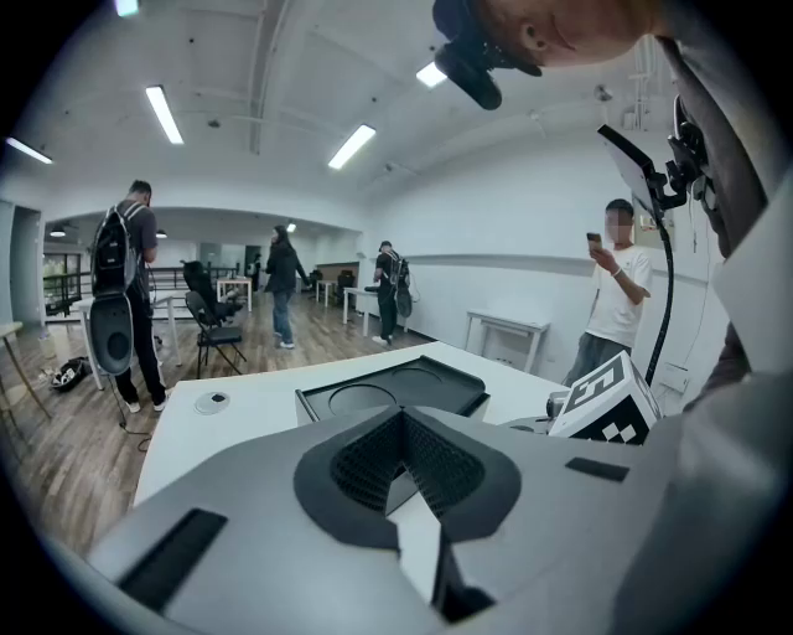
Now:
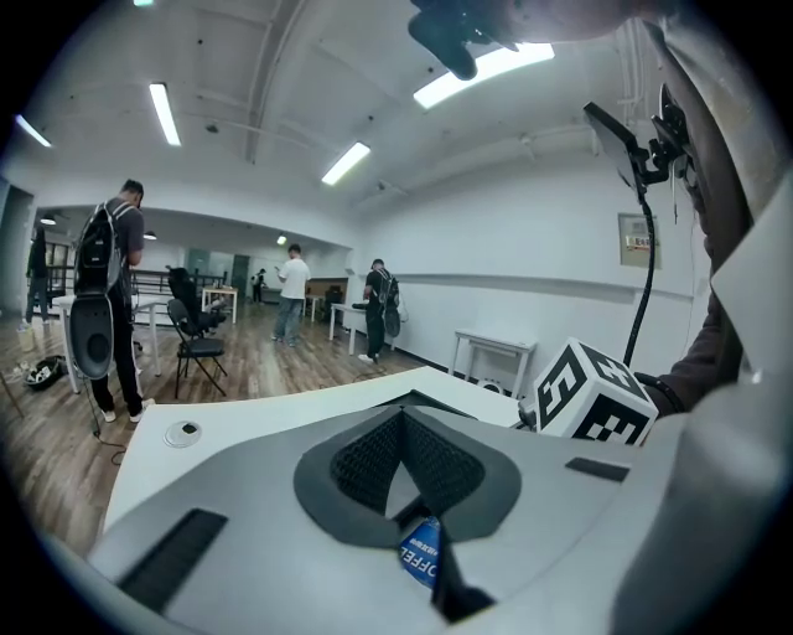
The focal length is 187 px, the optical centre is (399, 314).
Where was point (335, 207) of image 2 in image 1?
[342, 191]
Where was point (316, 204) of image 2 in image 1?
[323, 189]
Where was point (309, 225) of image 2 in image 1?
[317, 211]
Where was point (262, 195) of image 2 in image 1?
[268, 184]
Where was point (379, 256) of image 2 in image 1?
[387, 237]
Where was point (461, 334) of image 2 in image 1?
[473, 314]
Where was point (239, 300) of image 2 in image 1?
[253, 289]
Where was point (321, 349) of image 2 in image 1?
[336, 332]
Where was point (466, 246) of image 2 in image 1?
[477, 225]
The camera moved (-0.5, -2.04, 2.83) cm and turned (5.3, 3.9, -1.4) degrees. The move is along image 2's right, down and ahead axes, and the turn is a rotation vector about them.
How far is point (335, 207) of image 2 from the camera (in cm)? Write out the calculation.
Match in image 1: (342, 191)
Lens distortion: too large to triangulate
Depth ≈ 390.7 cm
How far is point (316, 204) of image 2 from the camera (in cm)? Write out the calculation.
Match in image 1: (323, 189)
Lens distortion: too large to triangulate
Depth ≈ 360.5 cm
